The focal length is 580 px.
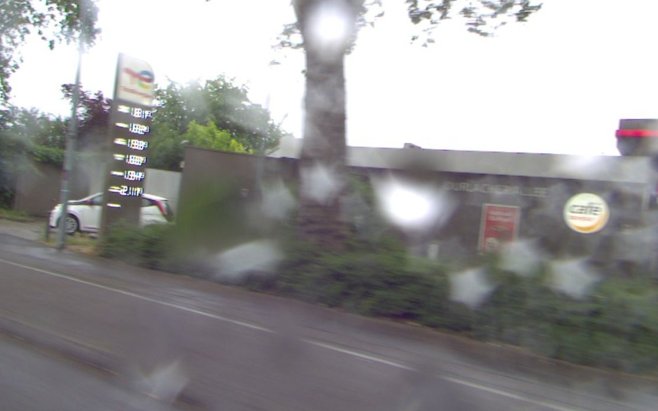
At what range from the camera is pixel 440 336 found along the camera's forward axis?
7857mm

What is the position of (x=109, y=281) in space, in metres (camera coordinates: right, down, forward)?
(-3.45, 1.15, 9.16)

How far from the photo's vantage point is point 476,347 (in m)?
7.37

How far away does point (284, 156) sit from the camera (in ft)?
77.0

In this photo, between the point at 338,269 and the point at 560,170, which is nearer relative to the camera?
the point at 338,269

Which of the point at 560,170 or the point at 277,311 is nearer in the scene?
the point at 277,311

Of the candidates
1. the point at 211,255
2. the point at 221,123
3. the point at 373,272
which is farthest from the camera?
the point at 221,123

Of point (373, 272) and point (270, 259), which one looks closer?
point (373, 272)

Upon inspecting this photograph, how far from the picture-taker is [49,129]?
26892mm

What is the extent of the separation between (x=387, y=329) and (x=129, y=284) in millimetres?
4088

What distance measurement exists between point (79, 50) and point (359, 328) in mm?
8650

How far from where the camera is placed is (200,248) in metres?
10.7

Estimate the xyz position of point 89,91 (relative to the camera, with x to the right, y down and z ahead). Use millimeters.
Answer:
(-11432, -5208, 28040)

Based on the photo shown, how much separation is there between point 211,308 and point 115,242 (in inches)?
189

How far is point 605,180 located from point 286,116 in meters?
28.8

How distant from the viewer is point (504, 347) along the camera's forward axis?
7.59 meters

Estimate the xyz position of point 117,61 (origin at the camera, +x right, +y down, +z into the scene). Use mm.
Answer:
(-4701, -3071, 13084)

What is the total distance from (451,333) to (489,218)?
1388 cm

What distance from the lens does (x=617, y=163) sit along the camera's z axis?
61.6 ft

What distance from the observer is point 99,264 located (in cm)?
1104

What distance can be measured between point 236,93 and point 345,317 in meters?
37.8

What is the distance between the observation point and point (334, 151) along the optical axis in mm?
10538

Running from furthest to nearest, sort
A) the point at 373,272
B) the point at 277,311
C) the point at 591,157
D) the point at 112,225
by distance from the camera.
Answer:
1. the point at 591,157
2. the point at 112,225
3. the point at 373,272
4. the point at 277,311
